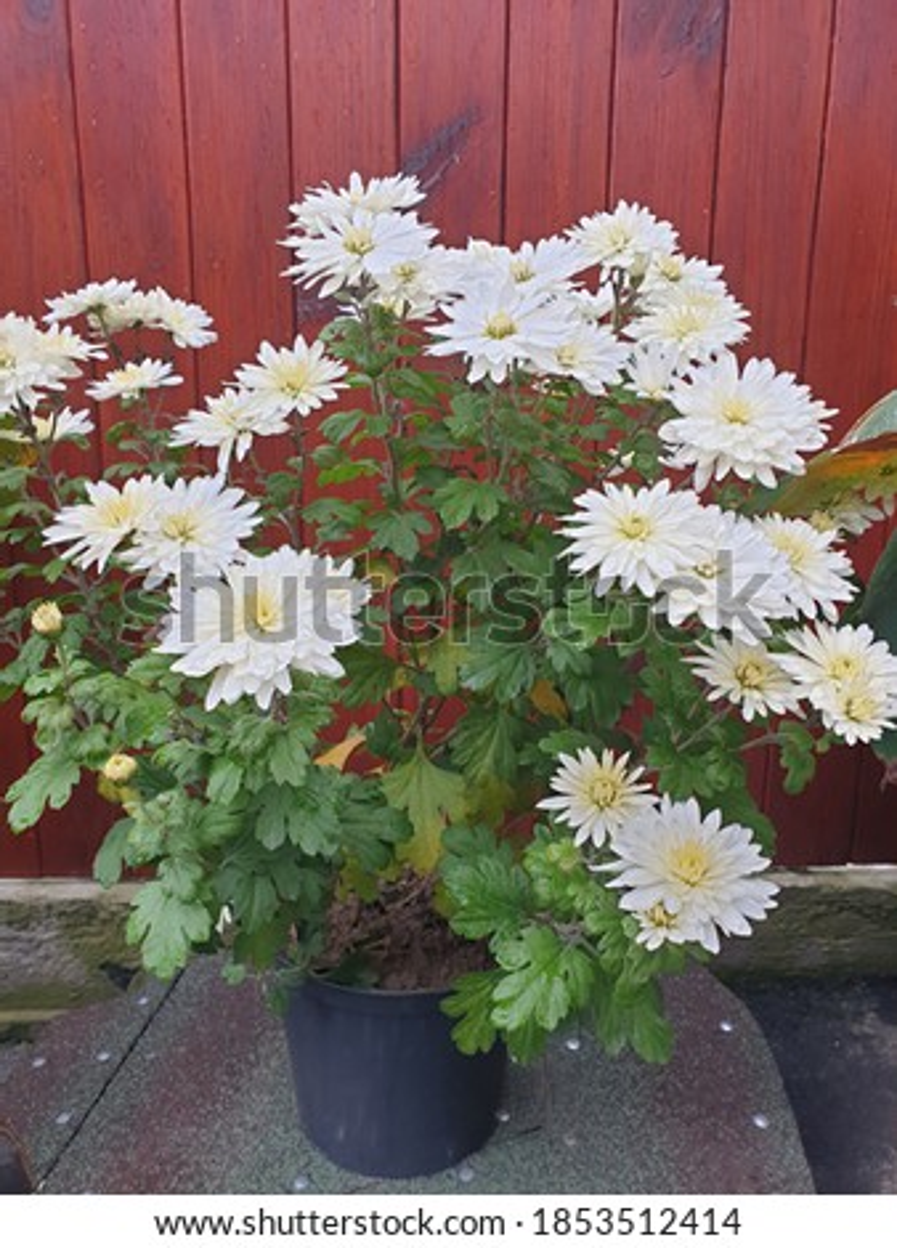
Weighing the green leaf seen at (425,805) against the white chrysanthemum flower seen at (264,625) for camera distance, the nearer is the white chrysanthemum flower.
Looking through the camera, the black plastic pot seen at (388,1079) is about 5.4 feet away.
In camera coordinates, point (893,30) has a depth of 6.2 feet.
